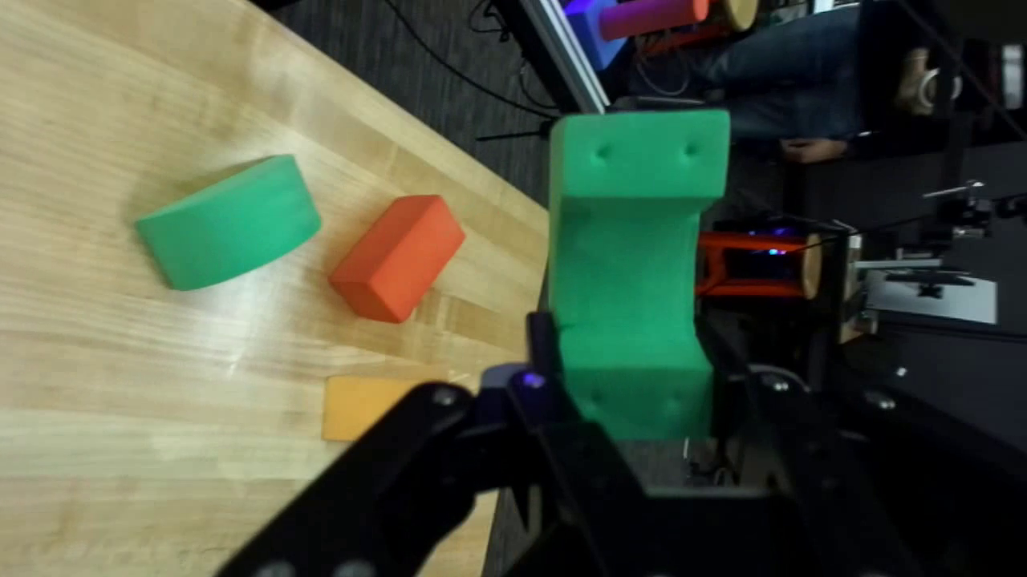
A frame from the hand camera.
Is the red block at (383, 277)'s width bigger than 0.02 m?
Yes
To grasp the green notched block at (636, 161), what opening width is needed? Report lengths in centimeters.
3.8
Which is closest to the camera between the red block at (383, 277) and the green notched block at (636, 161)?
green notched block
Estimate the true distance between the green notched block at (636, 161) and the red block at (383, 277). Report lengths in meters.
0.214
